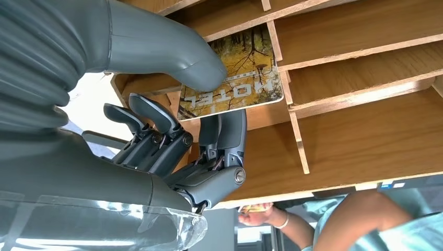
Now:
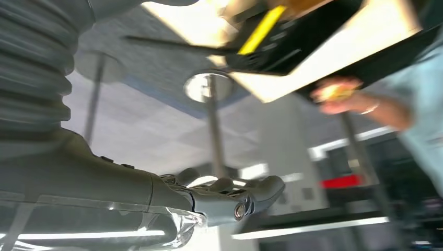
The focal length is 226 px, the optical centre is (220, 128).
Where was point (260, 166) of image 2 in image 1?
hidden
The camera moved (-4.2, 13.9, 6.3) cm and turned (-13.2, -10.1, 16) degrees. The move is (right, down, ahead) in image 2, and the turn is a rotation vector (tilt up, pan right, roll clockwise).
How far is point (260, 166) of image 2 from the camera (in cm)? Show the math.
In image 1: hidden, so can't triangulate
Depth by eye ~ 339.6 cm
